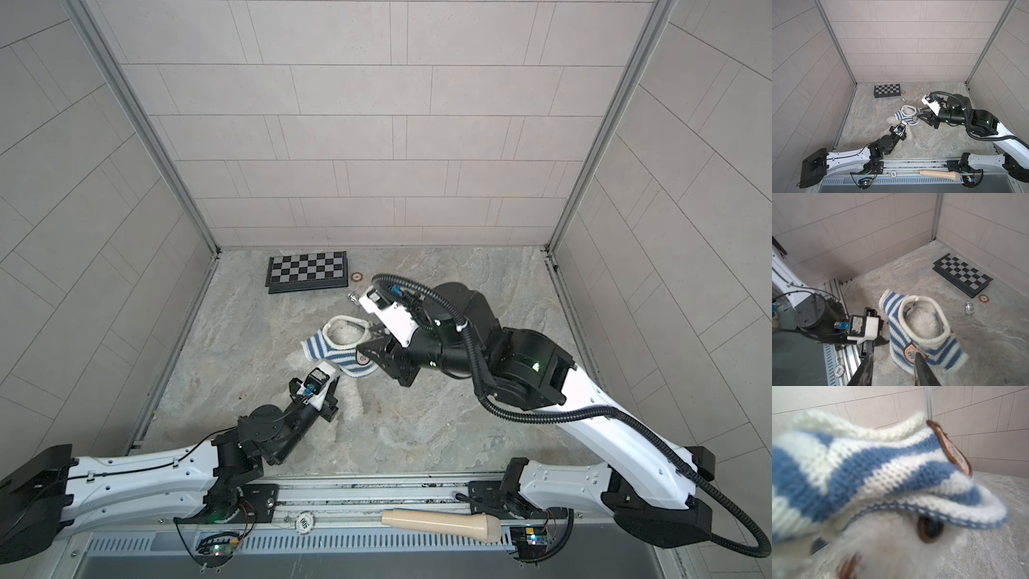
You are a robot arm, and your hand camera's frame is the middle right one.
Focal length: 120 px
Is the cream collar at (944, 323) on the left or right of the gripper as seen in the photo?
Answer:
Right
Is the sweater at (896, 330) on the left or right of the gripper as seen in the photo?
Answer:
Right
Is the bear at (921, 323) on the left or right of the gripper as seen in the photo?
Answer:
Right
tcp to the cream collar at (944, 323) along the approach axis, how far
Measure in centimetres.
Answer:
10.1 cm
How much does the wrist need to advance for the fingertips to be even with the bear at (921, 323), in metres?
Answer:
0.107 m
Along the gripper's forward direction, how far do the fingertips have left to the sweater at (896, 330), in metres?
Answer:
0.097 m
